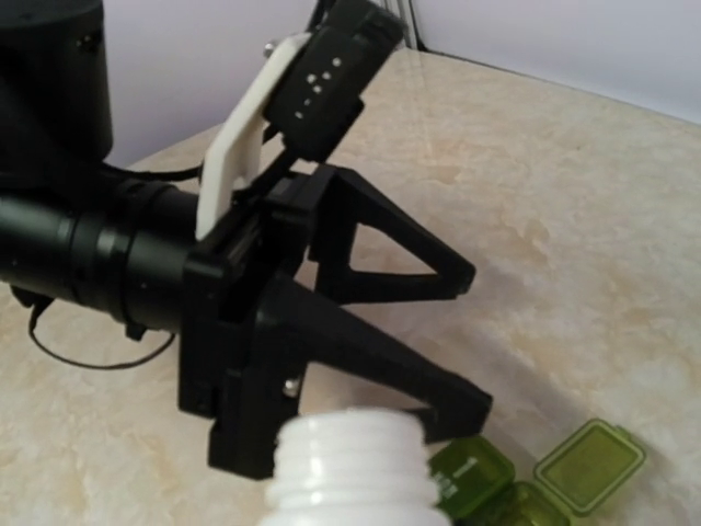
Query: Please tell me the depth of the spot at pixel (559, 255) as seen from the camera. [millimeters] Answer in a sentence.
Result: I'd say 330 mm.
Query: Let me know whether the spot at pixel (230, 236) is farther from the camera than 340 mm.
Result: no
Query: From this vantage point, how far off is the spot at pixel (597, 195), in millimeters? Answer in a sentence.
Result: The spot at pixel (597, 195) sits about 369 mm away.
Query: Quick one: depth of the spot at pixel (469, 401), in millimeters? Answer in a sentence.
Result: The depth is 166 mm.
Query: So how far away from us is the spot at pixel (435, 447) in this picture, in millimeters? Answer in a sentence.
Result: Its depth is about 246 mm.
